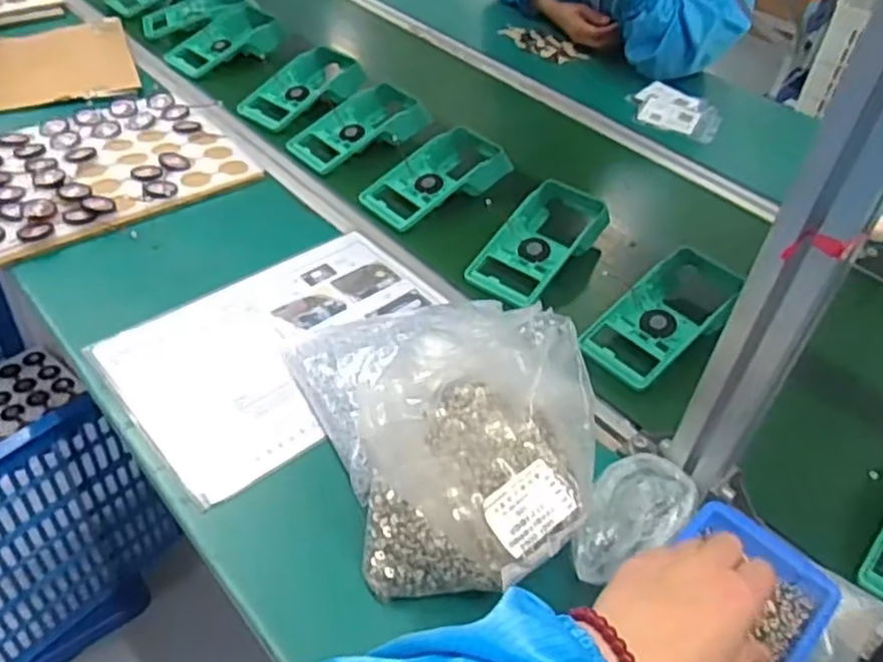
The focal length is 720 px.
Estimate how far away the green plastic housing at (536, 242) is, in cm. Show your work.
Endpoints: (583, 191), (494, 296)
Actual size ~ 15.0 cm
Apparent size = sqrt((583 - 494)**2 + (296 - 191)**2) = 138 px
Depth = focal length * actual size / apparent size = 720 * 15.0 / 138 = 78.3 cm
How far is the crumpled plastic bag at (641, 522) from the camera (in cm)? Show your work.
Endpoints: (677, 466), (576, 574)
Actual size ~ 10.8 cm
Apparent size = sqrt((677 - 576)**2 + (574 - 466)**2) = 148 px
Depth = focal length * actual size / apparent size = 720 * 10.8 / 148 = 52.5 cm
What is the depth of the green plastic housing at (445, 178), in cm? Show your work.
Endpoints: (380, 220), (492, 142)
Actual size ~ 16.4 cm
Apparent size = sqrt((492 - 380)**2 + (220 - 142)**2) = 136 px
Depth = focal length * actual size / apparent size = 720 * 16.4 / 136 = 86.8 cm
